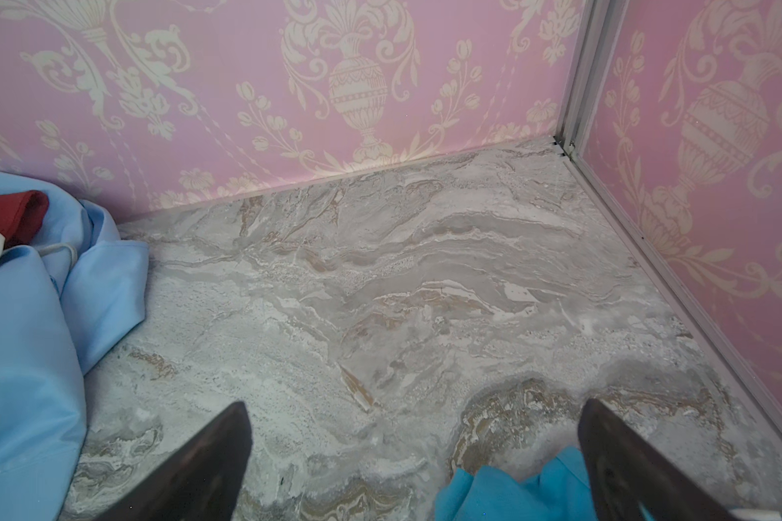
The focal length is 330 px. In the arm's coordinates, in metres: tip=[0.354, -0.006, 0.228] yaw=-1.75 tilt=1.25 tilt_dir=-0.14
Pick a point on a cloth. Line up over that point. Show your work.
Cloth: at (34, 327)
Going straight down, the gripper lands at: (440, 514)
Error right in the image ≈ -0.375 m
Error up in the image ≈ 0.133 m
Image right, in the arm's axes = (cos(yaw), sin(yaw)) = (cos(-1.75), sin(-1.75)) = (-0.178, -0.984)
Image up, in the arm's axes = (-sin(yaw), cos(yaw)) = (0.984, -0.178)
Move = error right × image right + error up × image up = -0.375 × (-0.178, -0.984) + 0.133 × (0.984, -0.178) = (0.198, 0.345) m
Target = tip + move = (0.354, -0.006) + (0.198, 0.345) = (0.552, 0.339) m
Distance to move = √(0.198² + 0.345²) = 0.398 m
Lined up before moving (within 0.02 m)? 0.398 ≥ 0.02, so no
